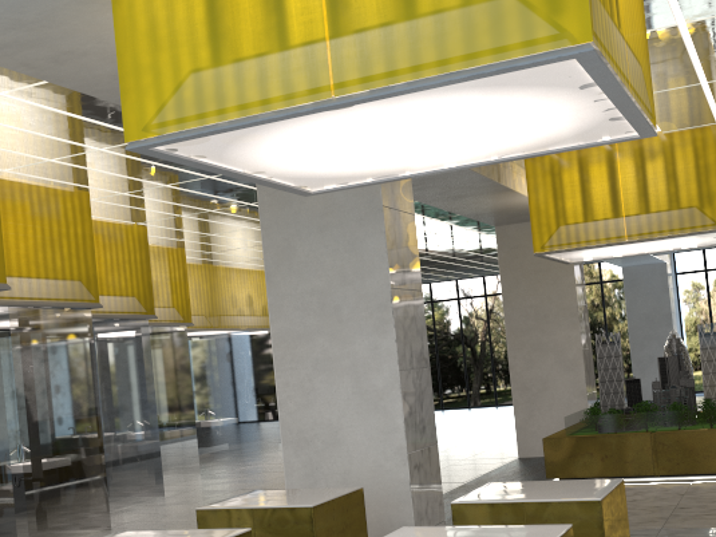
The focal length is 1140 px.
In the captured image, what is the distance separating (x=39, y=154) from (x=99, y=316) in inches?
266

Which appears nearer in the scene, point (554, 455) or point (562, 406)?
point (554, 455)

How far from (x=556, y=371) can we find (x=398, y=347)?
13.8 m

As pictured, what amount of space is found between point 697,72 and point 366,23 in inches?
412

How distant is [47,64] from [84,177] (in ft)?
27.9

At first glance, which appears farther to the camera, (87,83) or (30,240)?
(30,240)

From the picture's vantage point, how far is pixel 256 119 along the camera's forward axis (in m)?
7.62

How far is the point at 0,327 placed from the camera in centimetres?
2327

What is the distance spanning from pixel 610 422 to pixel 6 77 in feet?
44.9

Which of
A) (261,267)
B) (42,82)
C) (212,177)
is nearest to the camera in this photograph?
(42,82)

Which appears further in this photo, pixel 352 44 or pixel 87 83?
pixel 87 83

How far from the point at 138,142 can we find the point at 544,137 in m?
3.45

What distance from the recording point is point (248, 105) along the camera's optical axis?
25.1 feet

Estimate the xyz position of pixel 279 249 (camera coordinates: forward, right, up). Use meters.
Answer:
(14.74, -1.01, 0.24)

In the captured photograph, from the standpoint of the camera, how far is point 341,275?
47.4ft

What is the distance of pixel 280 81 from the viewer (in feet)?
24.9

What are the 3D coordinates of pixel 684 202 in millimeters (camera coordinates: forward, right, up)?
(20971, 5302, 1041)

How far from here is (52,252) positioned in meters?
18.2

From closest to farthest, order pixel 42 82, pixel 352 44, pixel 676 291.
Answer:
pixel 352 44, pixel 42 82, pixel 676 291

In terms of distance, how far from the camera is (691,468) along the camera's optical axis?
828 inches

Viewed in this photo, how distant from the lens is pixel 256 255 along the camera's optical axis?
3355cm

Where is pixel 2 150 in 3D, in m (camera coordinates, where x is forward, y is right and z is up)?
(15.47, -4.91, 1.68)

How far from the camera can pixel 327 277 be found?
14517 millimetres
